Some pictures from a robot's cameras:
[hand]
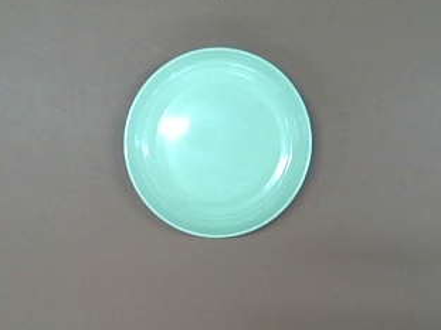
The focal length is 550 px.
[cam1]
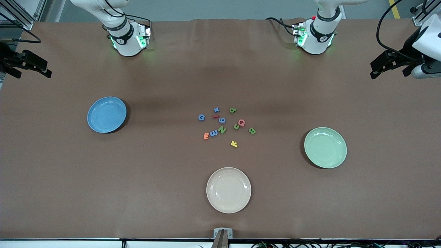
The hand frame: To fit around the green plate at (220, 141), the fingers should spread 20.1 cm.
